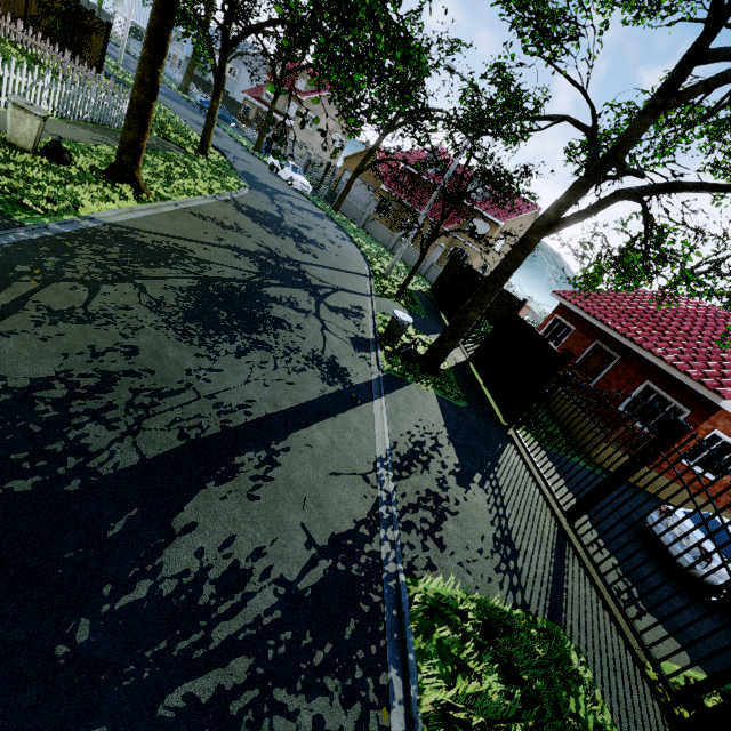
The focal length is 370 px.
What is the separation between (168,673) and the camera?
8.92 feet

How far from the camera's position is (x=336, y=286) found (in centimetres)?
1312

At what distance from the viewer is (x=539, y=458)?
9773mm

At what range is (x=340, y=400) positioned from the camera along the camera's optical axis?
7090 millimetres

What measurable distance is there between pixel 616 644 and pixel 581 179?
360 inches

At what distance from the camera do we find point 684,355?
12.5 metres

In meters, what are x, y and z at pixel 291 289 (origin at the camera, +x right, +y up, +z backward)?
(-2.10, 2.17, -10.44)

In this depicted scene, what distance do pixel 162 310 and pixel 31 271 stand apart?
175 centimetres

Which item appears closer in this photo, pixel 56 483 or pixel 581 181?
pixel 56 483

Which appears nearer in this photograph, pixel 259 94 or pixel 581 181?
pixel 581 181

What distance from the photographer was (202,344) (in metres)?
6.14

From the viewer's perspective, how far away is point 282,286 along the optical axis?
33.7 ft

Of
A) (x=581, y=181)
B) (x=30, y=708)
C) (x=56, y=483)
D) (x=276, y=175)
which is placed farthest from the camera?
(x=276, y=175)

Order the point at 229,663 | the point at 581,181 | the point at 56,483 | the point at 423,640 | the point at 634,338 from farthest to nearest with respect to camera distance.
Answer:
the point at 634,338 > the point at 581,181 > the point at 423,640 > the point at 56,483 > the point at 229,663

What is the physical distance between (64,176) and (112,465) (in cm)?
801

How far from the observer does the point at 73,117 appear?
12000mm

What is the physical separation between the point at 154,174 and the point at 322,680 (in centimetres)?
1409

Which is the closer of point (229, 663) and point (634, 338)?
point (229, 663)

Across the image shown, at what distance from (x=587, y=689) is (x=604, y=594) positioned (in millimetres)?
2290

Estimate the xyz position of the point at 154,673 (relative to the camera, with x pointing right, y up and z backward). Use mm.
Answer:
(-1545, -2257, -2680)

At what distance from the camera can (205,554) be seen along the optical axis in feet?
11.5

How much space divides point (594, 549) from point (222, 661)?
7402 mm

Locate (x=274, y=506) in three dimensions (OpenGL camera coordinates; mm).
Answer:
(-1085, -1685, -4367)
